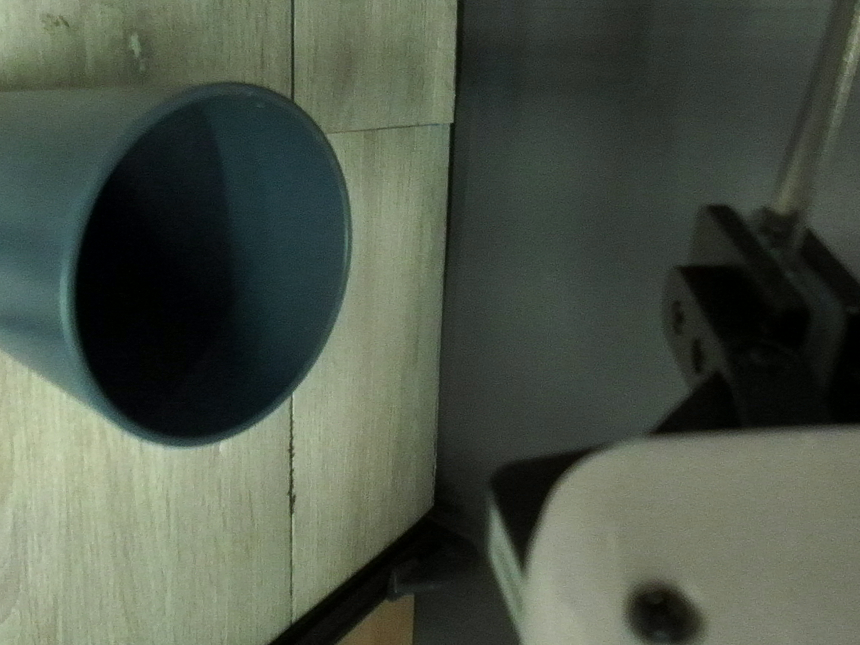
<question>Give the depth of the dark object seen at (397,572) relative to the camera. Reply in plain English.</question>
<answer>The dark object seen at (397,572) has a depth from the camera of 541 millimeters.</answer>
